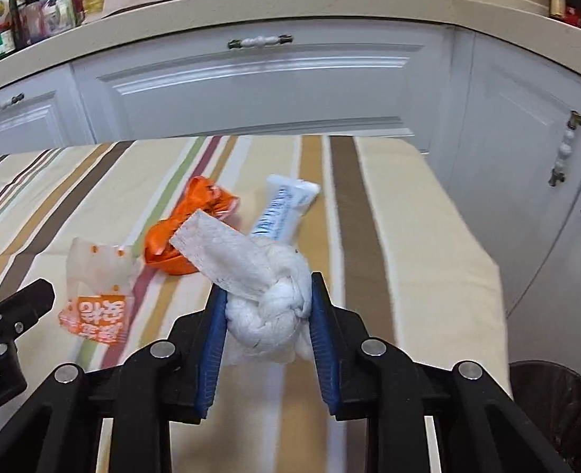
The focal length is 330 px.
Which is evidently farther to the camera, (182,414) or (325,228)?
(325,228)

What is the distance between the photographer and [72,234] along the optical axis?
0.814 ft

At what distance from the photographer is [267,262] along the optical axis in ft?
0.384

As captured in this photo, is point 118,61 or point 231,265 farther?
point 118,61

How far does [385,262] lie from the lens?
0.709 ft

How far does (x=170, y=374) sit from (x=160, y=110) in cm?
61.9

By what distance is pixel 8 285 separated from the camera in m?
0.199

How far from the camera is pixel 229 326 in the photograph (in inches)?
4.57

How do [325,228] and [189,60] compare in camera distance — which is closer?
[325,228]

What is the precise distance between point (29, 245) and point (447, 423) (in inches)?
13.27

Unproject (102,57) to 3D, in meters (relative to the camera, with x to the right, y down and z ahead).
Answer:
(-0.359, -0.340, 0.478)

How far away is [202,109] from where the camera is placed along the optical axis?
0.586 metres

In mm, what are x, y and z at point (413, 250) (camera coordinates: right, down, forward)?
(88, 11, 222)

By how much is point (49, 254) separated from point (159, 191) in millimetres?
123

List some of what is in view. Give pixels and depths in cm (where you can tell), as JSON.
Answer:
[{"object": "knotted white tissue wad", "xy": [267, 302], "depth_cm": 11.4}, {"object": "striped tablecloth", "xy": [393, 231], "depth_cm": 23.8}, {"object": "black-lined trash bin", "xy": [563, 423]}]

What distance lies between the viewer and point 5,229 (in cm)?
25.7

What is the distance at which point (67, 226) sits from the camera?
0.258m

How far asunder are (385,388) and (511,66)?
0.581 meters
